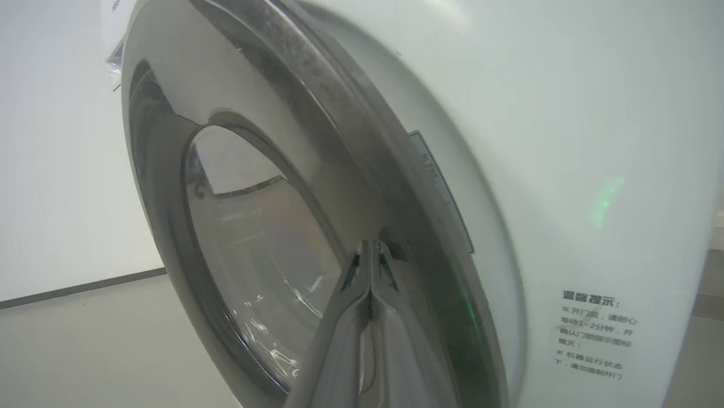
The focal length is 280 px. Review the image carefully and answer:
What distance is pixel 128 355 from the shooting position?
2.943ft

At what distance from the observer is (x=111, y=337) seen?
1007mm

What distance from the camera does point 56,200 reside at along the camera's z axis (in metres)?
1.36

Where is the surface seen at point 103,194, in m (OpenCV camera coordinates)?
(-1.302, -0.049, 1.378)

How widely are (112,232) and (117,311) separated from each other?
1.554 ft

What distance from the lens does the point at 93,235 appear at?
1419 mm

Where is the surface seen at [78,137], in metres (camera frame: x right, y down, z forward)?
(-1.342, -0.321, 1.274)

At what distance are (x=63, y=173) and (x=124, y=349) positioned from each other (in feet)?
3.34

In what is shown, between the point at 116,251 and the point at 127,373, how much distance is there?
36.11 inches

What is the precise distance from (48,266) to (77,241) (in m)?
0.23

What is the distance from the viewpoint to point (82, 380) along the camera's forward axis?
80.6 centimetres

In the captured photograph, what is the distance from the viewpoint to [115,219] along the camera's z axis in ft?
4.66

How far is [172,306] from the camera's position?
115.6 centimetres

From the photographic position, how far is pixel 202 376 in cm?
75.9

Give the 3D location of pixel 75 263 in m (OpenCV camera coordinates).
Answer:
(-1.519, 0.317, 1.429)

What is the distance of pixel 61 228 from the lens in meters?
1.39

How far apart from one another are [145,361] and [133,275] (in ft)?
2.80
